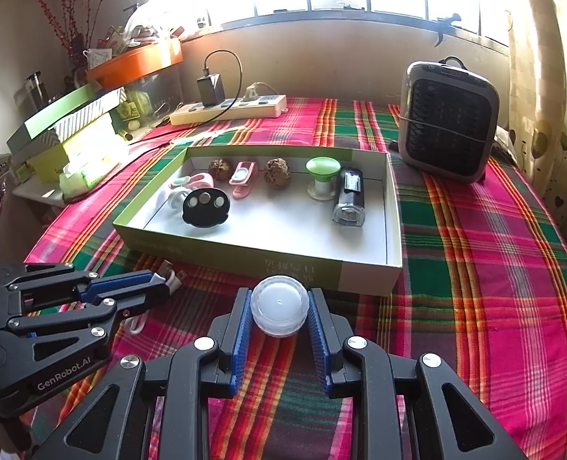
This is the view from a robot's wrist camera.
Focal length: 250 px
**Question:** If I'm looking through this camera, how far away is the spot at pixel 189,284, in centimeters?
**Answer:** 18.6 centimeters

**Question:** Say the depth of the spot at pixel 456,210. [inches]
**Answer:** 8.5 inches

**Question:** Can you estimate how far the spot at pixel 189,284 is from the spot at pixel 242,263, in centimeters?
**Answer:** 5.2 centimeters

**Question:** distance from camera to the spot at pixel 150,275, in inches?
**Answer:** 6.1 inches

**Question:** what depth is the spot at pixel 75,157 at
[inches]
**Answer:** 12.2 inches

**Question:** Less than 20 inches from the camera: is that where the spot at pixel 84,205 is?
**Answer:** yes

